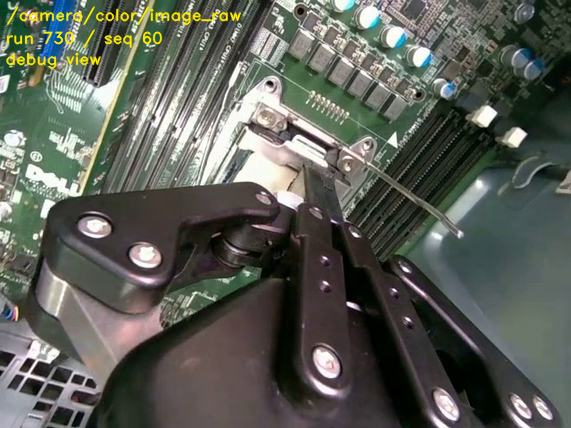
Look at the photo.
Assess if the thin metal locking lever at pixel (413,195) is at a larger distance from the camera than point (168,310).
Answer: Nope.
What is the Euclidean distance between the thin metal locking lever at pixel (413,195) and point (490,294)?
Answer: Approximately 0.059 metres.
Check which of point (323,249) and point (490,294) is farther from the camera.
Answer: Point (490,294).
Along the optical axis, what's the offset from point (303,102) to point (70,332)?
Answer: Approximately -0.094 metres.
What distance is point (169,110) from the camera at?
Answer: Approximately 0.162 metres.
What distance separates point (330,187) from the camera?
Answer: Approximately 0.153 metres.
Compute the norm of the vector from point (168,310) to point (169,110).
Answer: Approximately 0.130 metres.
